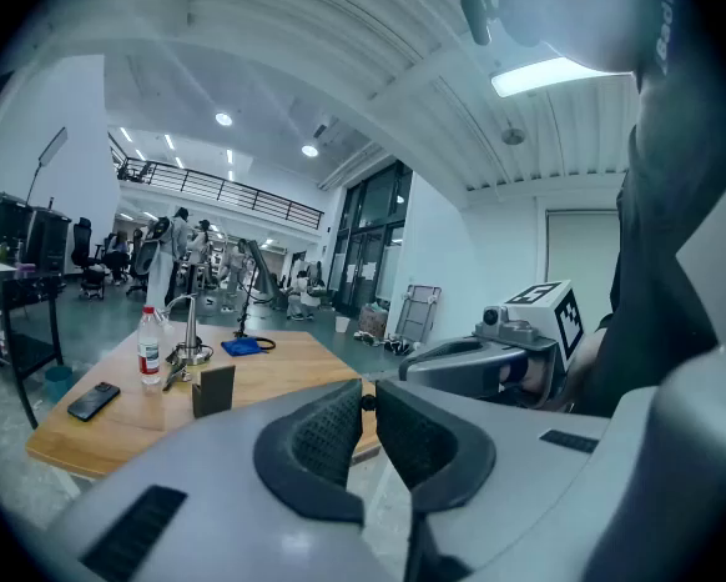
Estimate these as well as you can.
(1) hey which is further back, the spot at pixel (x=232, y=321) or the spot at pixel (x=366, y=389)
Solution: The spot at pixel (x=232, y=321)
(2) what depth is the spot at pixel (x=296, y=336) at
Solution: Around 120 centimetres
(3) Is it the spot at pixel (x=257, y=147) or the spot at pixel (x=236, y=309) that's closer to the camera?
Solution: The spot at pixel (x=236, y=309)
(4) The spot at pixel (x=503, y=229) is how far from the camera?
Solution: Around 210 centimetres
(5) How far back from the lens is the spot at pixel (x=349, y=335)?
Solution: Around 335 centimetres
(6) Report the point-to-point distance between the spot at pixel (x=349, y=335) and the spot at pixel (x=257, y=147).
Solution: Around 583 centimetres
